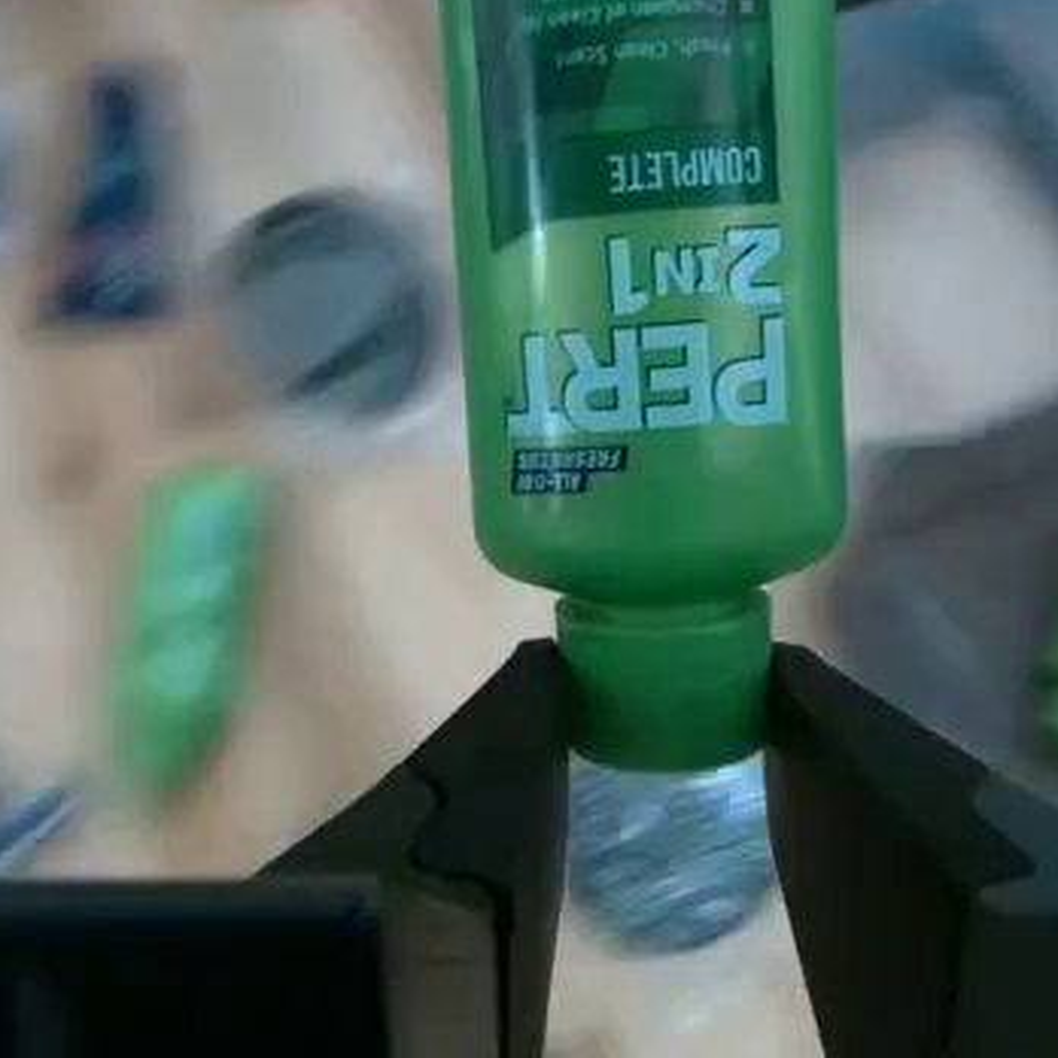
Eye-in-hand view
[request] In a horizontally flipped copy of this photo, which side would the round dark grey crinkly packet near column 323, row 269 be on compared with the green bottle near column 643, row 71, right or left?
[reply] right
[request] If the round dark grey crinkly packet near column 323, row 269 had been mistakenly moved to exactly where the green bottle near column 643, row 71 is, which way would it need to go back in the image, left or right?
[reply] left
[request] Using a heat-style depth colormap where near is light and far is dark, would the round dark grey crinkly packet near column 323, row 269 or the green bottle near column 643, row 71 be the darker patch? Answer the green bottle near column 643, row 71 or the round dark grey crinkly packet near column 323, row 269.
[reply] the round dark grey crinkly packet
